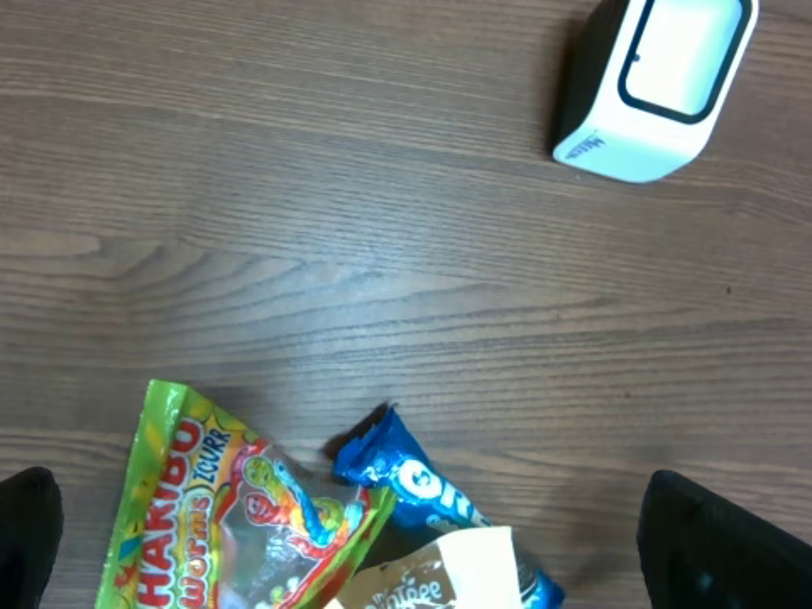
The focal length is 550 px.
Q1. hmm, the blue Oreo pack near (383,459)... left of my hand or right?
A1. Right

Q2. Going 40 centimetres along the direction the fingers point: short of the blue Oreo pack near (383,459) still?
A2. No

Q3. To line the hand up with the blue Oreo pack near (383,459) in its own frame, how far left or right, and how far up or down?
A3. 2.6 centimetres to the right, 16.8 centimetres down

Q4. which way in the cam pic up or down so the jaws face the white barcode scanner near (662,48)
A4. Up

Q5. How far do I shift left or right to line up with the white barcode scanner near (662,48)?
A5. 20.2 centimetres to the right

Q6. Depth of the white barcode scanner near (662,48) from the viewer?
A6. 34.5 centimetres

